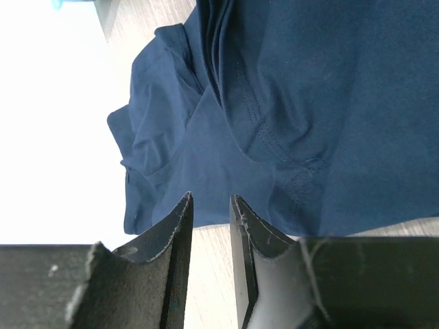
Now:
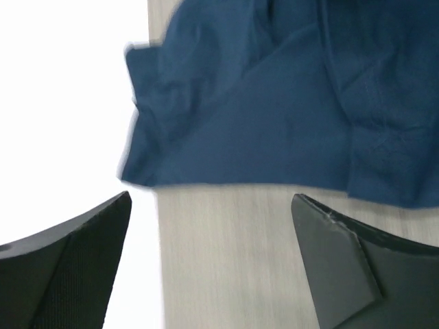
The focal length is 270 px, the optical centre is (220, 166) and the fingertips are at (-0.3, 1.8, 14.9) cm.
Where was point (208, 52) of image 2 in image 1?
[161, 108]
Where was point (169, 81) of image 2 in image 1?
[138, 140]
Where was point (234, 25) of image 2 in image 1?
[170, 82]
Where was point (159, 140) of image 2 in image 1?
[150, 191]
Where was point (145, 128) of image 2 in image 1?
[136, 183]
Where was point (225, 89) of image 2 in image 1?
[180, 139]
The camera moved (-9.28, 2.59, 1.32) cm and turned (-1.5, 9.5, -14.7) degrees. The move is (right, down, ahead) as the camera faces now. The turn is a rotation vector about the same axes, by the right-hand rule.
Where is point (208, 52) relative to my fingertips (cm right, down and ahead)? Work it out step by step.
Match in image 1: (161, 108)
Lens distortion: small
Without the rotation = (161, 108) rotated by (1.5, -9.5, 14.7) degrees = (131, 78)
Disparity in x = 131 - 208 = -77 px
Pixels from centre = 131 - 220 = -89 px
Depth = (focal length × move right - pixels from centre × move ahead) / disparity = (270 × (-9.28) - (-89) × 1.32) / (-77) = (-2505.6 - (-117.48)) / (-77) = -2388.12 / (-77) = 31.0 cm
Right of the camera = (x - centre x) × depth / focal length = (208 - 220) × 31.0 / 270 = -1.4 cm
Down from the camera = (y - centre y) × depth / focal length = (52 - 166) × 31.0 / 270 = -13.1 cm
Offset = (right, down, depth) - fingertips = (-1.4, -13.1, 31.0) - (-0.3, 1.8, 14.9) = (-1.1, -14.9, 16.1) cm
Between the fingers? no
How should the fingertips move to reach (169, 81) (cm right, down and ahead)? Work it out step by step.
Match in image 1: (138, 140)
Lens distortion: small
Without the rotation = (138, 140) rotated by (1.5, -9.5, 14.7) degrees = (97, 104)
Disparity in x = 97 - 169 = -72 px
Pixels from centre = 97 - 220 = -123 px
Depth = (focal length × move right - pixels from centre × move ahead) / disparity = (270 × (-9.28) - (-123) × 1.32) / (-72) = (-2505.6 - (-162.36)) / (-72) = -2343.24 / (-72) = 32.5 cm
Right of the camera = (x - centre x) × depth / focal length = (169 - 220) × 32.5 / 270 = -6.1 cm
Down from the camera = (y - centre y) × depth / focal length = (81 - 166) × 32.5 / 270 = -10.2 cm
Offset = (right, down, depth) - fingertips = (-6.1, -10.2, 32.5) - (-0.3, 1.8, 14.9) = (-5.8, -12.0, 17.6) cm
Between the fingers? no
